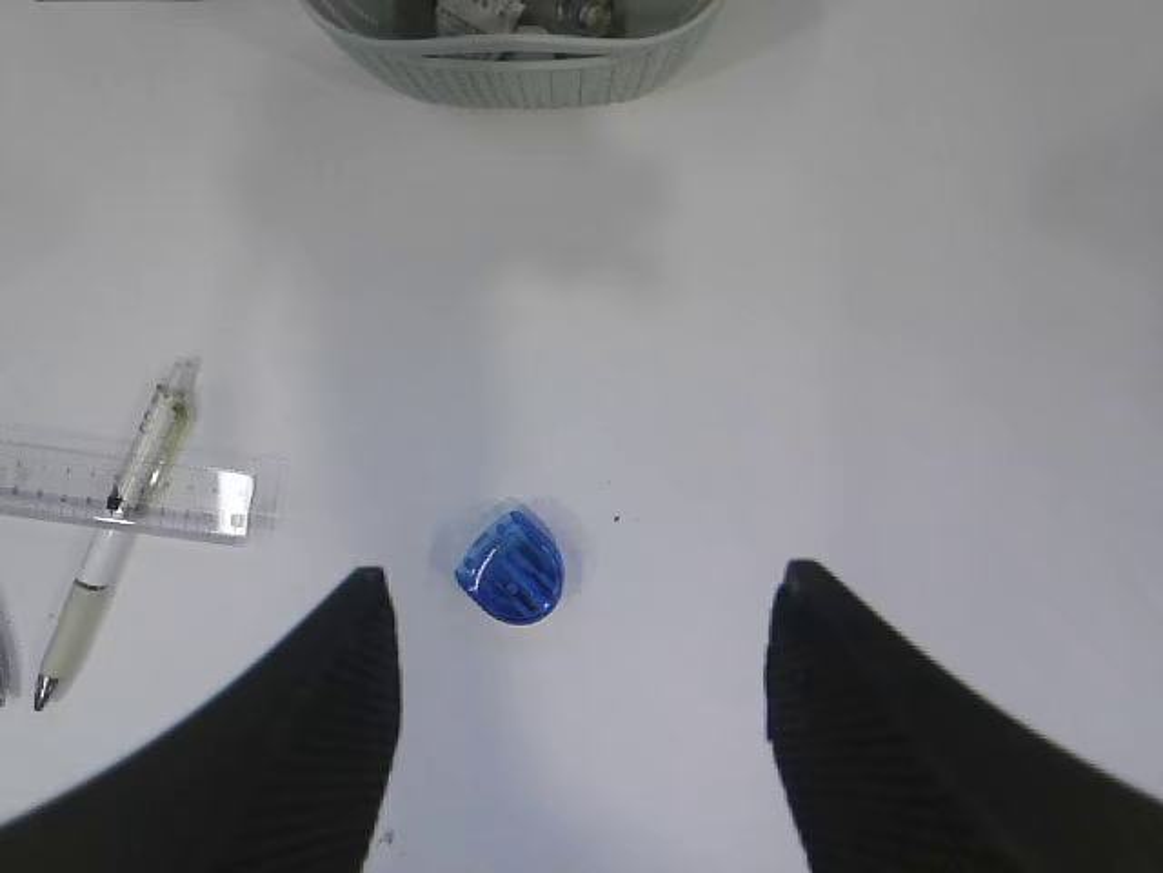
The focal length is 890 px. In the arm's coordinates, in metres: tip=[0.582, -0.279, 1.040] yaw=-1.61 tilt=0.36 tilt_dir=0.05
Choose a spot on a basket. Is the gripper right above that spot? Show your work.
Basket: pixel (595, 71)
Spot straight below the gripper: (585, 425)
Offset right in the image: about 0.005 m
Offset up in the image: about 0.124 m
Image right, in the arm's axes = (cos(yaw), sin(yaw)) = (cos(-1.61), sin(-1.61)) = (-0.039, -0.999)
Image up, in the arm's axes = (-sin(yaw), cos(yaw)) = (0.999, -0.039)
Move = offset right * image right + offset up * image up = 0.005 * (-0.039, -0.999) + 0.124 * (0.999, -0.039) = (0.124, -0.010) m
Goal = tip + move = (0.582, -0.279) + (0.124, -0.010) = (0.706, -0.289) m
Length of the move = sqrt(0.124^2 + (-0.010)^2) = 0.124 m
Lined up (within 0.02 m)? 0.124 >= 0.02, so no
